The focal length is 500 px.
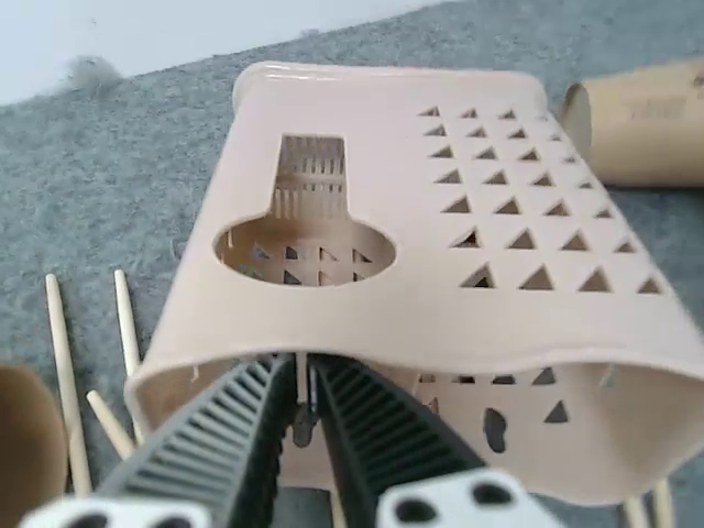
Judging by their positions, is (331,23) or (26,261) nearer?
(26,261)

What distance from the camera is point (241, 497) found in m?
0.078

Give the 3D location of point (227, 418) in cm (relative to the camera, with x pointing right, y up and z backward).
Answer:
(-2.2, -3.0, -9.6)

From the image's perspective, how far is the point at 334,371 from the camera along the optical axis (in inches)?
4.56

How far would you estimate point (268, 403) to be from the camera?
0.102 m

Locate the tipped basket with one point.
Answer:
[374, 165]

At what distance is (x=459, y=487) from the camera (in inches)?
2.95

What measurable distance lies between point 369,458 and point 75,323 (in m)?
0.212

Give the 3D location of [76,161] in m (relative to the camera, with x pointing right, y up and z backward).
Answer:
(-0.163, 0.062, -0.306)

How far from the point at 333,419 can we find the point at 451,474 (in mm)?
27

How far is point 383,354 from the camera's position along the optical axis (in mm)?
119

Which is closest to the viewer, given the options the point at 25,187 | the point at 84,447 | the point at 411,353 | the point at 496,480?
the point at 496,480

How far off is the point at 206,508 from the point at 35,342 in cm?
21.2

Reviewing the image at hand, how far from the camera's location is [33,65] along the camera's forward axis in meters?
0.346

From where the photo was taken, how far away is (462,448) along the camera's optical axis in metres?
0.087

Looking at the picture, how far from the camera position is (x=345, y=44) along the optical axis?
1.222 feet

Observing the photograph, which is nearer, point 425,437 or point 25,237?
point 425,437
